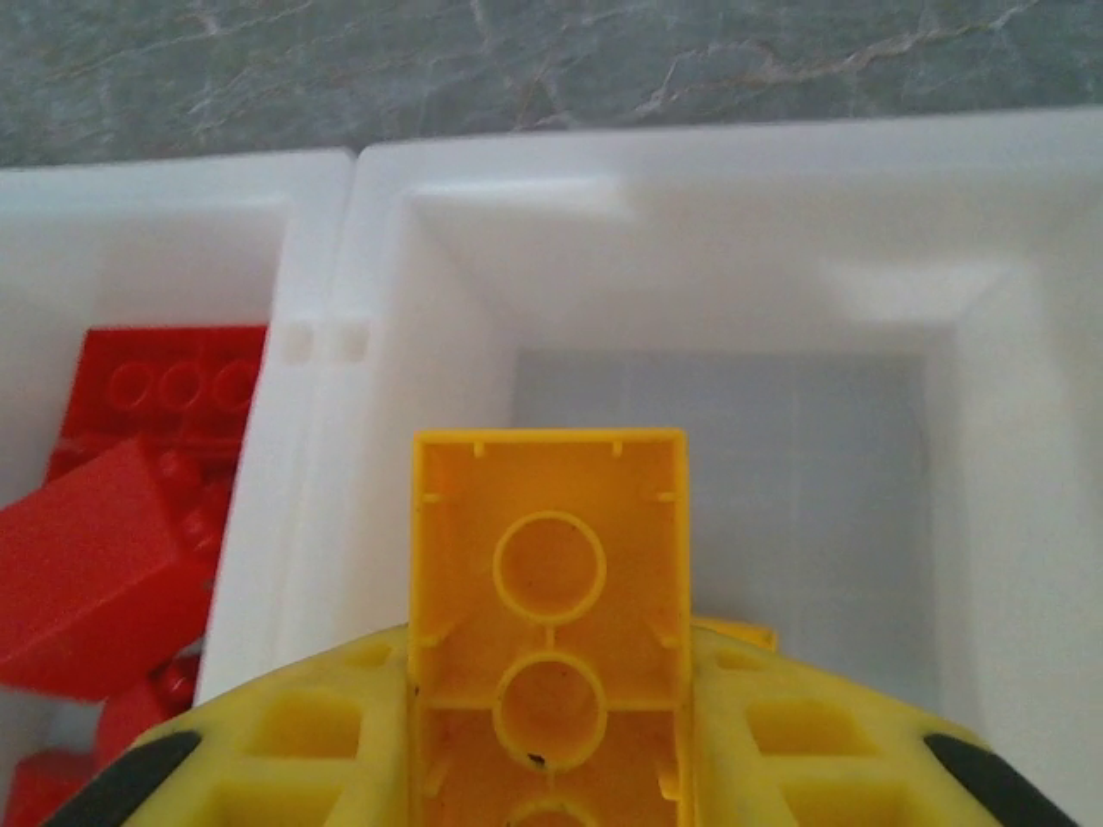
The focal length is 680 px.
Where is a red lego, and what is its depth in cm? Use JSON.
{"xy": [109, 552], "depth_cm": 12.5}
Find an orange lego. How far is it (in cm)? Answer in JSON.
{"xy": [554, 688], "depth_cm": 7.7}
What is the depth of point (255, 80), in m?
0.228
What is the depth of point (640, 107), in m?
0.196
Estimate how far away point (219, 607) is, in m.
0.098
